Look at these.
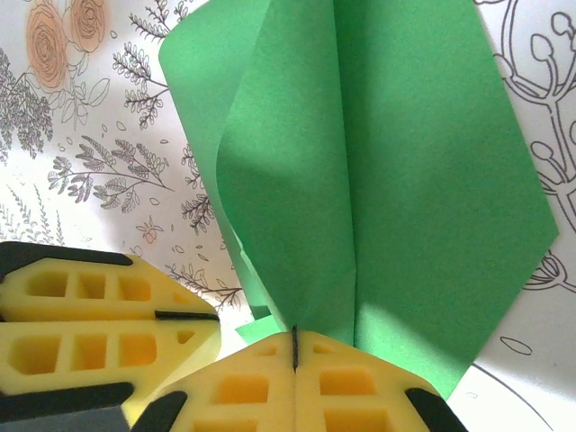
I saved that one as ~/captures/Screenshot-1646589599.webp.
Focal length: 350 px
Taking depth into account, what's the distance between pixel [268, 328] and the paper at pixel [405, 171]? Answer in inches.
3.0 inches.
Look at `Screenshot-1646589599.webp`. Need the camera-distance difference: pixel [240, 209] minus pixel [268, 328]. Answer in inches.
-1.7 inches.
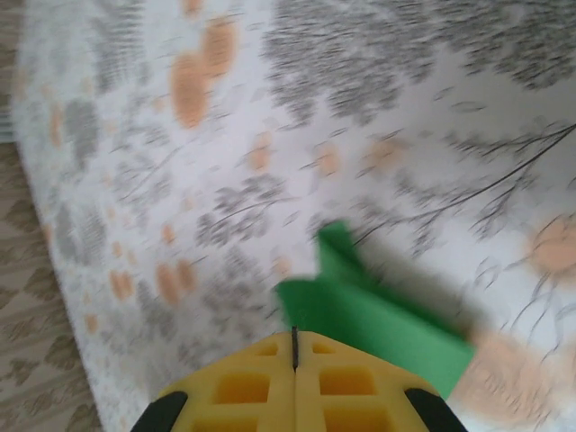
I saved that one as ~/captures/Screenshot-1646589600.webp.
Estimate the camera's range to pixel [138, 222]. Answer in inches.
13.0 inches.
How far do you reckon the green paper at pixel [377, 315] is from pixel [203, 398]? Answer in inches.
3.6 inches.
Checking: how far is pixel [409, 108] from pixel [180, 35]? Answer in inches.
6.4 inches.
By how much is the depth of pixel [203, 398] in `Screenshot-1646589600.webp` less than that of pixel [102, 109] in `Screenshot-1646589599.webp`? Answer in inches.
3.9 inches.
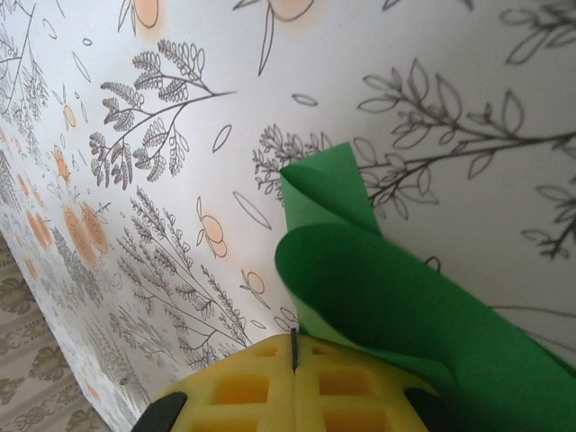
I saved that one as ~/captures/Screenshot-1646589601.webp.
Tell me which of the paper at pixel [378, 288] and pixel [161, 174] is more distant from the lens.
Pixel [161, 174].
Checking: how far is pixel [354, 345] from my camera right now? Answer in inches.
3.0 inches.
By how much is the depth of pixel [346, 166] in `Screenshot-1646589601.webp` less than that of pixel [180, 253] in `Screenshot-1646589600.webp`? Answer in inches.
8.7 inches.
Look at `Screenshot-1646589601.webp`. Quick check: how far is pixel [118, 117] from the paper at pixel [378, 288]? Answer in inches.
4.1 inches.
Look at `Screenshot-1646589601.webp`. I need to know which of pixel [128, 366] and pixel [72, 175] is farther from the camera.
Pixel [128, 366].
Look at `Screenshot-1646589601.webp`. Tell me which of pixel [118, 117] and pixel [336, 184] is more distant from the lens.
Pixel [118, 117].
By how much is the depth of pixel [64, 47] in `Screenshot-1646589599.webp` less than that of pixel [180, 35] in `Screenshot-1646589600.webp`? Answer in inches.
2.1 inches.
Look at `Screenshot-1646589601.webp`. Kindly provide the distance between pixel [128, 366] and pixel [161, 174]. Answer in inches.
8.6 inches.
